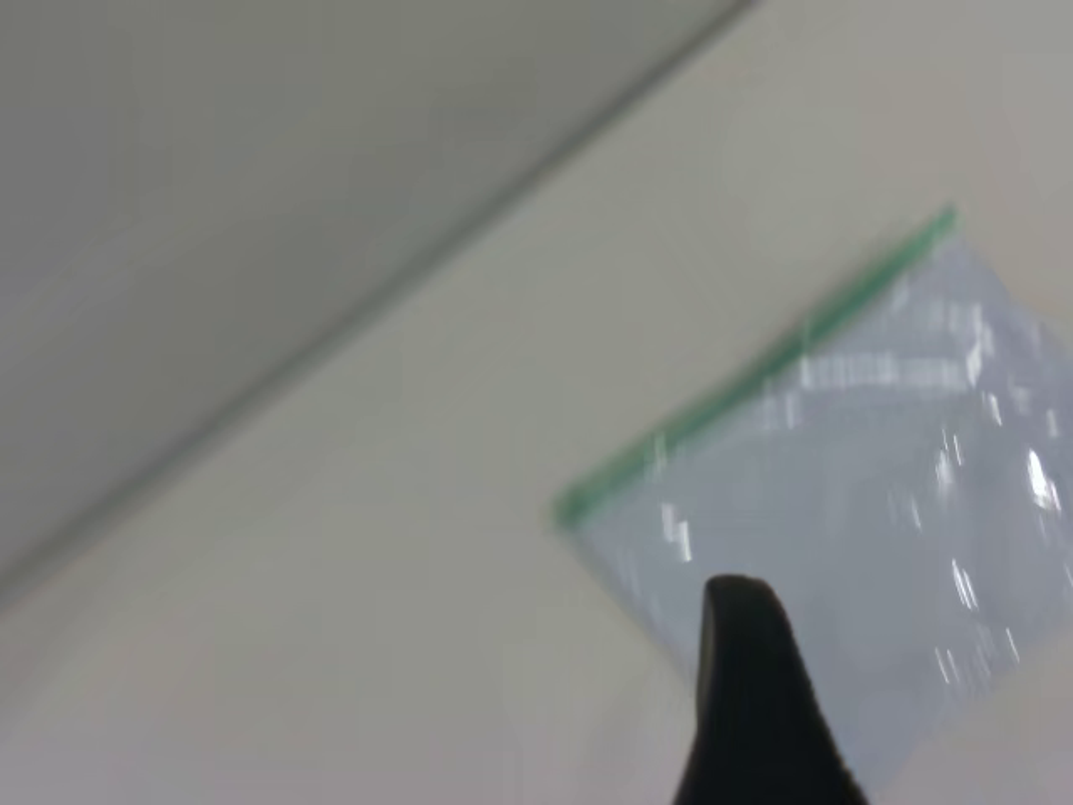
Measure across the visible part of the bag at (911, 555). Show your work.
Actual size ≈ 22.0 cm
Edge pixels: (753, 365), (1007, 670)
Apparent size = √((1007 - 753)² + (670 - 365)²) = 397 px
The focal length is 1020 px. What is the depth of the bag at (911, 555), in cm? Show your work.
Depth = focal length × actual size / apparent size = 1020 × 22.0 / 397 = 56.5 cm
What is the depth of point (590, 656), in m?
0.591
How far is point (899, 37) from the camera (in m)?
0.690
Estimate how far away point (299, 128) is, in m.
0.495
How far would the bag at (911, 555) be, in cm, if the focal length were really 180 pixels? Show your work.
Depth = focal length × actual size / apparent size = 180 × 22.0 / 397 = 10.0 cm
